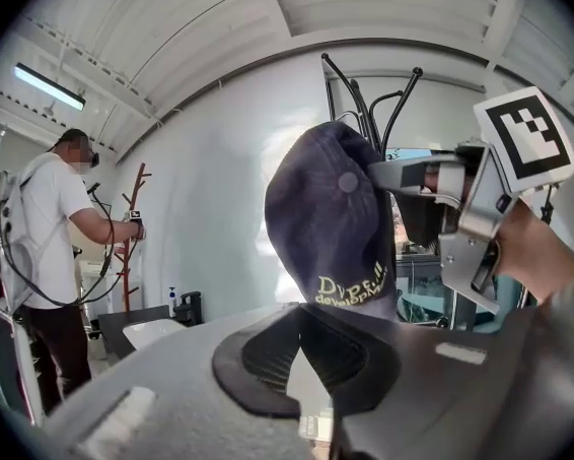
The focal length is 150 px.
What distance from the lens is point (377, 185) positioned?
5.49 inches

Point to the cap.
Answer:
(330, 217)

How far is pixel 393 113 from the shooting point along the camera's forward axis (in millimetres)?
241

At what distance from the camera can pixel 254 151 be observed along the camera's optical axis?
78.0 centimetres

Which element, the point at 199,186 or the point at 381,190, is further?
the point at 199,186

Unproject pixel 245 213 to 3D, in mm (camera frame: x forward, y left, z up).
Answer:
(719, 196, 78)

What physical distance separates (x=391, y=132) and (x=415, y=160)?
931 millimetres

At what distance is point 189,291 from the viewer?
30.34 inches

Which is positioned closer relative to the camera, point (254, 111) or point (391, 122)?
point (391, 122)

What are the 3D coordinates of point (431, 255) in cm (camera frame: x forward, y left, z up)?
(62.1, -77.0, -13.7)

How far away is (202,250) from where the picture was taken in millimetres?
779

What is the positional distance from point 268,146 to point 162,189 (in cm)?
99.5

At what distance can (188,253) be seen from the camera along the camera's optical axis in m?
0.818

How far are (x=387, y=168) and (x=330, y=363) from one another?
0.166 m

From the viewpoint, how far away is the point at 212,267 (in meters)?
0.735

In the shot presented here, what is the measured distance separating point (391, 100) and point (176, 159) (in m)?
1.688

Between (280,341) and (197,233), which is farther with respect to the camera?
(197,233)

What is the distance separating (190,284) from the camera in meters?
0.775
